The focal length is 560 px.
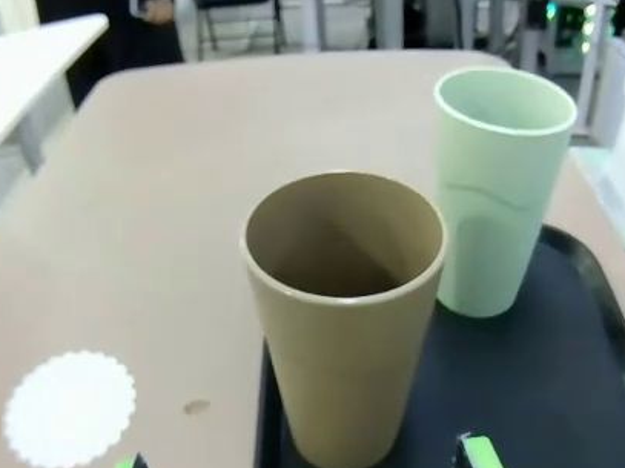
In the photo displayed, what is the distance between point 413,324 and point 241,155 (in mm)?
394

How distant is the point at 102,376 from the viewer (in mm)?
366

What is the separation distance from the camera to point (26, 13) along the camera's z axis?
3705mm

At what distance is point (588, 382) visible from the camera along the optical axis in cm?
34.4

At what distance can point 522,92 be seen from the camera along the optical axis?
0.344 metres

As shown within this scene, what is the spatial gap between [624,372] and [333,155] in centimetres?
34.4

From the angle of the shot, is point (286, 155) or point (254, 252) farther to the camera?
point (286, 155)

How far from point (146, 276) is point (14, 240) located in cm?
16.5

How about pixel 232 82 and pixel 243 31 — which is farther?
pixel 243 31

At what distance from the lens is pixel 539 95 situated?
337 mm

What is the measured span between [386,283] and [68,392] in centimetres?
23.6

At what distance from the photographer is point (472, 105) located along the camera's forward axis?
1.163 feet

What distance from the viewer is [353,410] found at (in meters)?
0.253

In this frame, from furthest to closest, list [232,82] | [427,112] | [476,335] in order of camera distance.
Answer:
[232,82], [427,112], [476,335]

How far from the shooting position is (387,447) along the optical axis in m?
0.301

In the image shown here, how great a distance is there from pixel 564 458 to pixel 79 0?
141.1cm

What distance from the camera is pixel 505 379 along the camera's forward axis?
352 millimetres

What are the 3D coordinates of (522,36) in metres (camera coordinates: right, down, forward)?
(0.825, -0.777, 2.000)

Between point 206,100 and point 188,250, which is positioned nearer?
point 188,250

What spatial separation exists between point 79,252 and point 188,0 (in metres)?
3.515

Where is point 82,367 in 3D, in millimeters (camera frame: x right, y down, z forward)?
(-166, 95, 373)

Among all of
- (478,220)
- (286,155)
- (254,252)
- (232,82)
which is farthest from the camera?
(232,82)

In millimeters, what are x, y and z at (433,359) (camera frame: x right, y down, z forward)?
(83, 84, 369)
